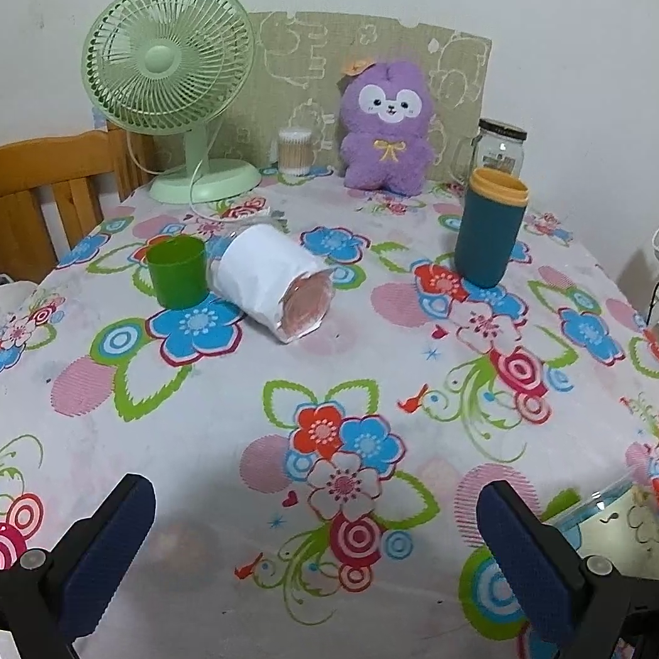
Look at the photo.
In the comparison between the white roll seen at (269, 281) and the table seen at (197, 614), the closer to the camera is the table.
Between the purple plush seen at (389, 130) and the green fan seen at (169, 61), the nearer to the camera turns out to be the green fan.
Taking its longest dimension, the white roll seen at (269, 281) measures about 0.092 m.
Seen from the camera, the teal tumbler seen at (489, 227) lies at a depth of 0.307 m.
